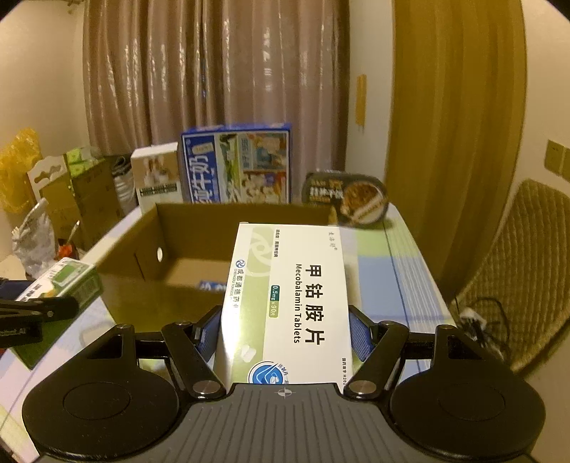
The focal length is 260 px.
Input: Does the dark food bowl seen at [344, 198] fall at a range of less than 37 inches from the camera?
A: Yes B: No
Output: A
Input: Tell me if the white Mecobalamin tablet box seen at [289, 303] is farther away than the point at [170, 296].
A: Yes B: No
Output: B
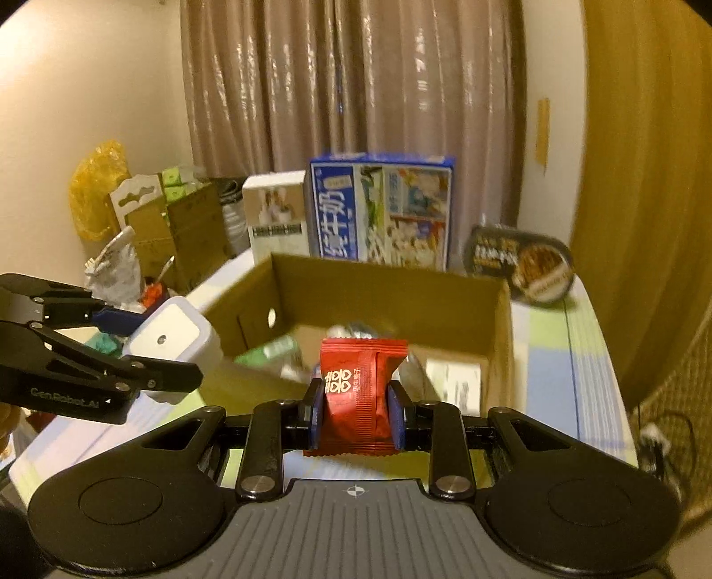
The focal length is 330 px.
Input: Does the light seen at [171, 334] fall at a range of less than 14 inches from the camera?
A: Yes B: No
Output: A
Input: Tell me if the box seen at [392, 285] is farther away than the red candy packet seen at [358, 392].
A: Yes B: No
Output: A
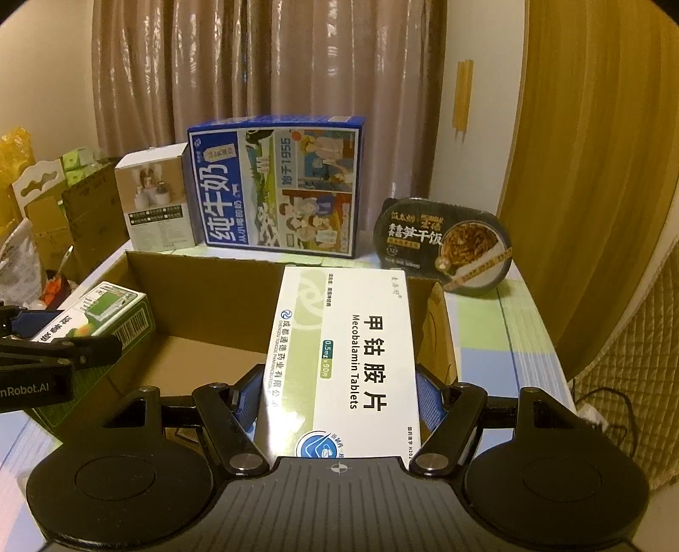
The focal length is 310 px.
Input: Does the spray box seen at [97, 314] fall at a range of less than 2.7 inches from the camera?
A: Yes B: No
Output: B
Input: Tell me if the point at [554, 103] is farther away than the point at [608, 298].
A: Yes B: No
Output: B
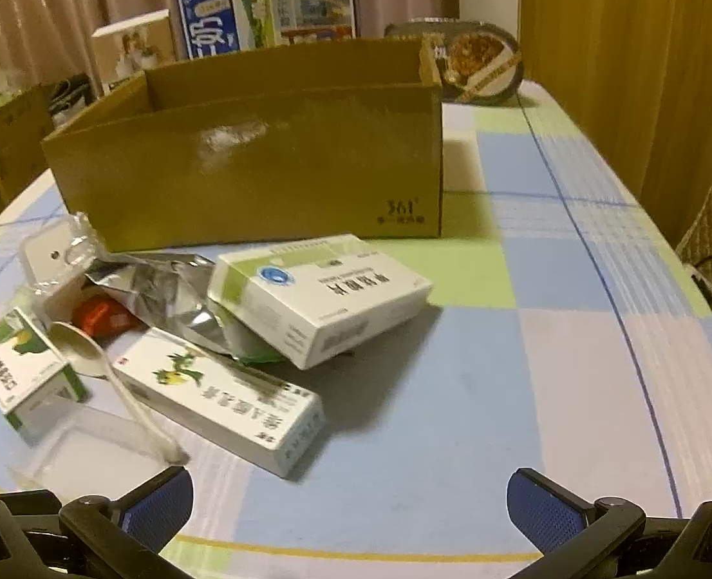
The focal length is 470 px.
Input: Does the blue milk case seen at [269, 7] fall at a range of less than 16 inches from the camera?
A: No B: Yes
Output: A
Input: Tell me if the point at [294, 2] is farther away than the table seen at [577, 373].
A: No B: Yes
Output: B
